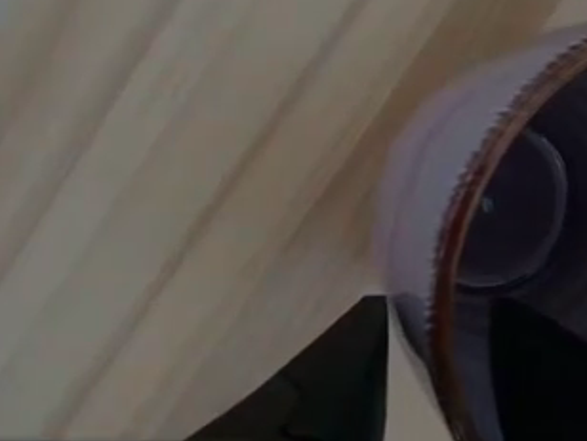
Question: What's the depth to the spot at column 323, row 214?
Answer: By my estimate, the spot at column 323, row 214 is 7.3 in from the camera.

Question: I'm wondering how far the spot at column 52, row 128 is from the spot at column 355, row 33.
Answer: The straight-line distance between the spot at column 355, row 33 and the spot at column 52, row 128 is 3.4 in.

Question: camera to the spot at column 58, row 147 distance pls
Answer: The camera sees the spot at column 58, row 147 at a depth of 7.0 in.

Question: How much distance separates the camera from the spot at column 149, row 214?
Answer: The spot at column 149, row 214 has a depth from the camera of 7.2 in.

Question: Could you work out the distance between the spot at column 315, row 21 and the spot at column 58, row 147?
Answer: The estimated distance from the spot at column 58, row 147 to the spot at column 315, row 21 is 3.1 in.

